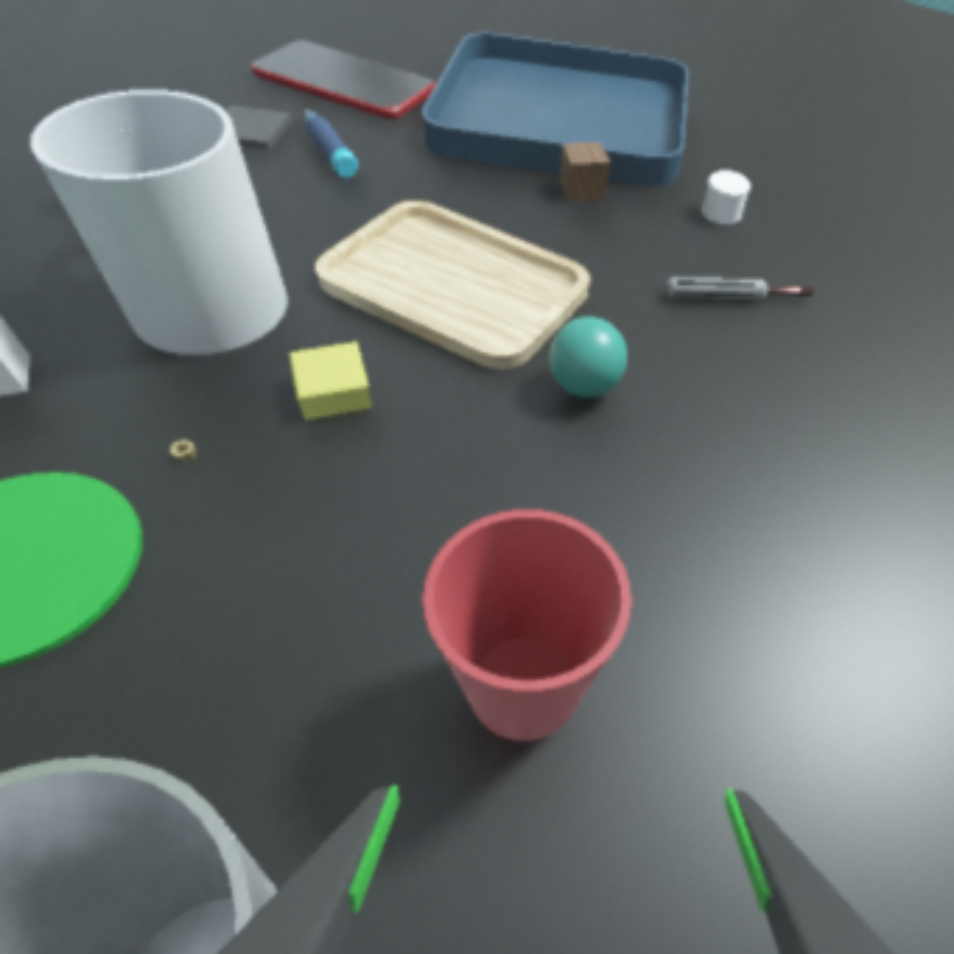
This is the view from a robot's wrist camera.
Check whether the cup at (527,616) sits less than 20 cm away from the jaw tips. Yes
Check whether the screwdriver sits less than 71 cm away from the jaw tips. Yes
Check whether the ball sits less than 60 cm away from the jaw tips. Yes
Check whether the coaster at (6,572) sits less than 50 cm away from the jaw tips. Yes
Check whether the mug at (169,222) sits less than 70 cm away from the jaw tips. Yes
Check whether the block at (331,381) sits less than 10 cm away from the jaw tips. No
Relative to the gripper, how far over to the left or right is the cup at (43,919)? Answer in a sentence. Lining my fingers up with the cup at (43,919) takes a sideways move of 14.0 cm to the left.
